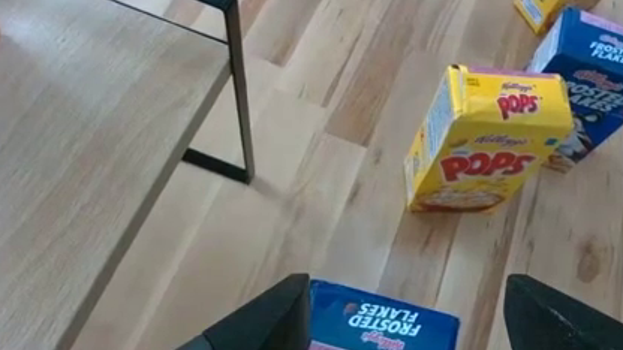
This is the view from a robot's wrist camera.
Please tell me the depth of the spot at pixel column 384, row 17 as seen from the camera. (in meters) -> 0.459 meters
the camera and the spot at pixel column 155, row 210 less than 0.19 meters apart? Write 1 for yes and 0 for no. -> 0
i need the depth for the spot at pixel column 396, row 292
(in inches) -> 13.5 inches
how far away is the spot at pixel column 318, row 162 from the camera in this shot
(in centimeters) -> 38.7 centimeters
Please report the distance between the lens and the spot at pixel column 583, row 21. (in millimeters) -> 302 millimeters
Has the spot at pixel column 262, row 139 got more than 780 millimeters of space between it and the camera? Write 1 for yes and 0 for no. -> 0
